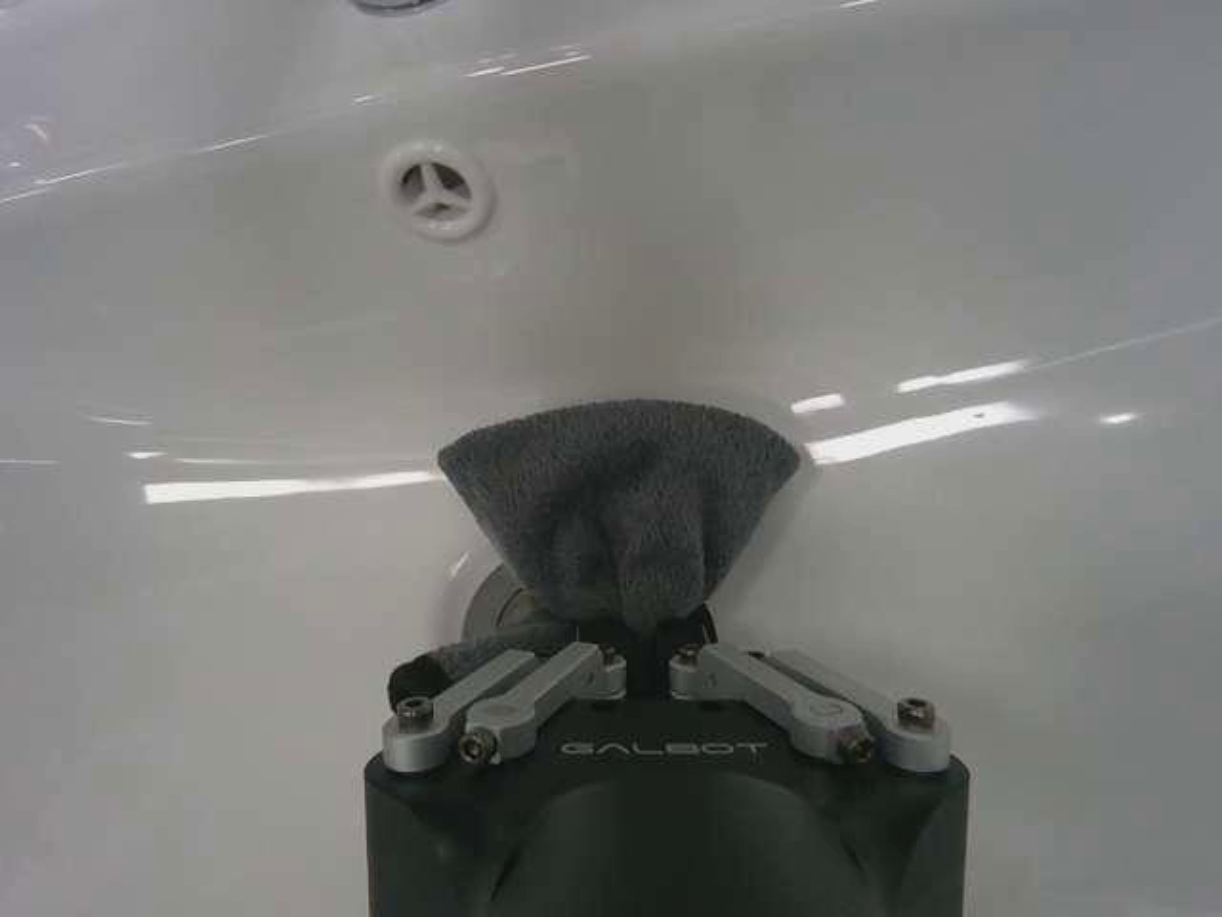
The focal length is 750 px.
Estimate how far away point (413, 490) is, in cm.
25.6
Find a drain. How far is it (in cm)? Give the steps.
Pixel: (440, 190)
Edge pixels: (412, 145), (467, 234)
Size in pixels = sqrt((467 - 412)^2 + (234 - 145)^2) = 105 px
Real size: about 2.6 cm
Depth = focal length * real size / size in pixels = 750 * 2.6 / 105 = 18.6 cm
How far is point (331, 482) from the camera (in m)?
0.261
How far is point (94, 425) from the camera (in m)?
0.255
